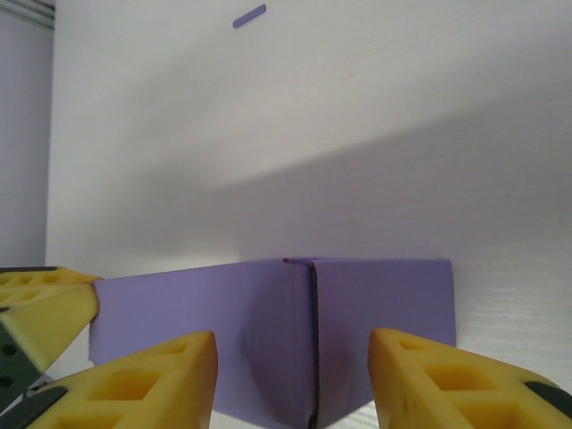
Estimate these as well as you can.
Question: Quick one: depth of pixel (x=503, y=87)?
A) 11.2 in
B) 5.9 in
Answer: B) 5.9 in

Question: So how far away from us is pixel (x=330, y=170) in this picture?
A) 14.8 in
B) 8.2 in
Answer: B) 8.2 in

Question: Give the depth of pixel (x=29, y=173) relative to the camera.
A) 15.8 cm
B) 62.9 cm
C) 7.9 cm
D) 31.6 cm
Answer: B) 62.9 cm

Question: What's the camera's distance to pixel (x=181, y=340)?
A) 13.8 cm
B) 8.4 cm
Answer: B) 8.4 cm

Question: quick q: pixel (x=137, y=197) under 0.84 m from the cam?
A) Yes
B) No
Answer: A) Yes

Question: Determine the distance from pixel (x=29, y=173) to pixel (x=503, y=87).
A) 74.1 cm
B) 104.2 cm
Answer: A) 74.1 cm

